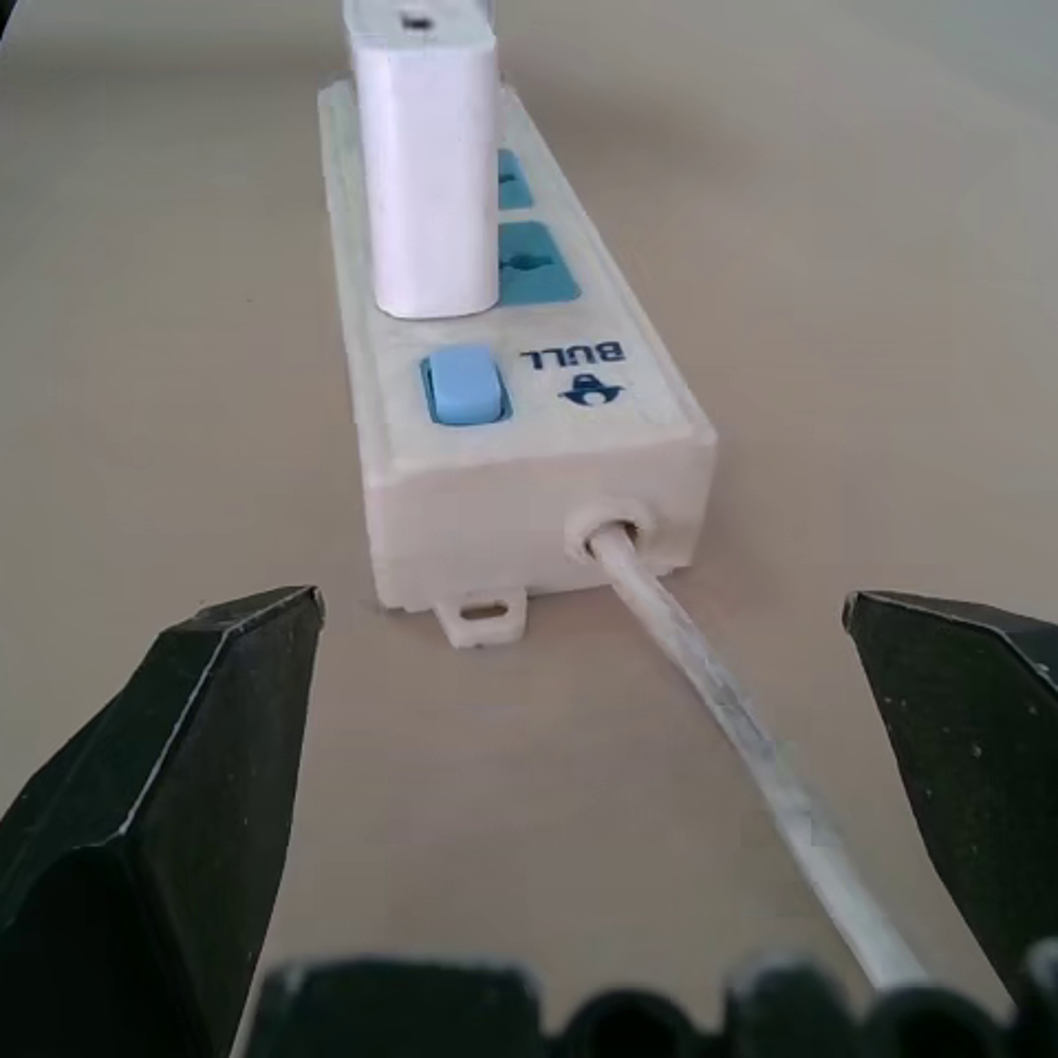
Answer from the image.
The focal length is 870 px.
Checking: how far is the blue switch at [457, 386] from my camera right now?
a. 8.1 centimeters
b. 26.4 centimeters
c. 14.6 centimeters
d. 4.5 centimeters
c
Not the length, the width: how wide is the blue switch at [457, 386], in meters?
0.013 meters
